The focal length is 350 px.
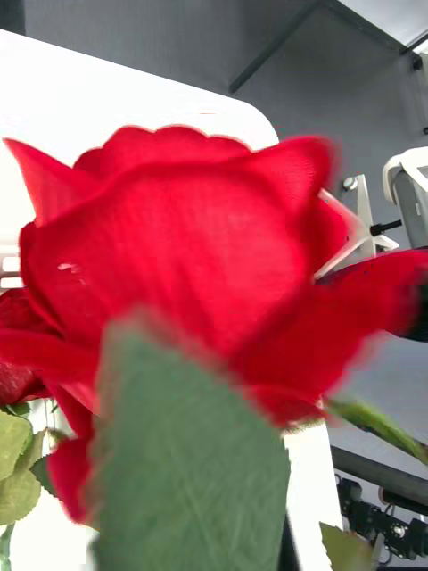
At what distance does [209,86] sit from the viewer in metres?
1.356

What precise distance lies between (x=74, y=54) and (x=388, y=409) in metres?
1.885

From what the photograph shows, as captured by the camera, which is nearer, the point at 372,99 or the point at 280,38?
the point at 280,38

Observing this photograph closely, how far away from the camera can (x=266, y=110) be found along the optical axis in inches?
60.36

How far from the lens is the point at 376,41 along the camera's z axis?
222.0 centimetres

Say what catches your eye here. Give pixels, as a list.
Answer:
- red bloom [178, 249]

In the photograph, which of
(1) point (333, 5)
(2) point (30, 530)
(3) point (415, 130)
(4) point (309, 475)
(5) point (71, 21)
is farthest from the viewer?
(3) point (415, 130)

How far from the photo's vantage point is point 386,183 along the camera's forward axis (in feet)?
4.221

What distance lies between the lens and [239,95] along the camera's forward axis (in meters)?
1.454

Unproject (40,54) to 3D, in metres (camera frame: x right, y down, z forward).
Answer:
(-0.134, -0.184, 0.275)

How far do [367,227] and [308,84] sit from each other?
80.4cm

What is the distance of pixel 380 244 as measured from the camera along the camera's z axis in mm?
1599

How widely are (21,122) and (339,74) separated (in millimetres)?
2135

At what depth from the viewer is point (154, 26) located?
4.160 feet

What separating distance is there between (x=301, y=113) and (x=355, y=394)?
52.72 inches

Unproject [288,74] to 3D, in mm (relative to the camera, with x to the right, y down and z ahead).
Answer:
(377, -1014, 1660)

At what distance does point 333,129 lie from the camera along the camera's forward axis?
1.798m

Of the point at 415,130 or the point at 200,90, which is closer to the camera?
the point at 200,90
